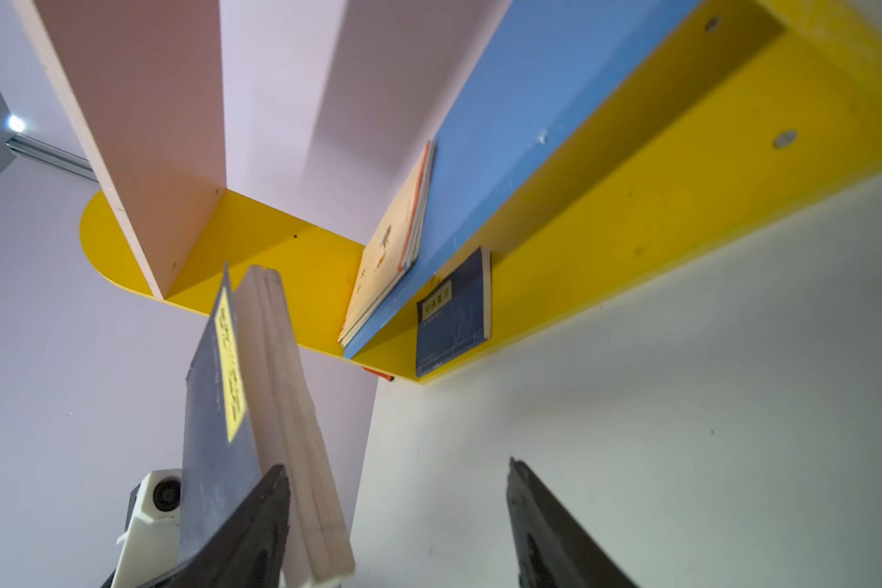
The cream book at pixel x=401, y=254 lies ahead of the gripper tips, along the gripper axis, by 24.3 cm.
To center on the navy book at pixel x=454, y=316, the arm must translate right.
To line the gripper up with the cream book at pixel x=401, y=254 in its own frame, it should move 0.5 cm to the right and 2.7 cm down.
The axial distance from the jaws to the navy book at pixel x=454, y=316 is 35.2 cm.
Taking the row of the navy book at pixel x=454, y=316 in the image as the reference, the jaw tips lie below it.
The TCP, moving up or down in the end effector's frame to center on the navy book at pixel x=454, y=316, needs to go 15.6 cm down.
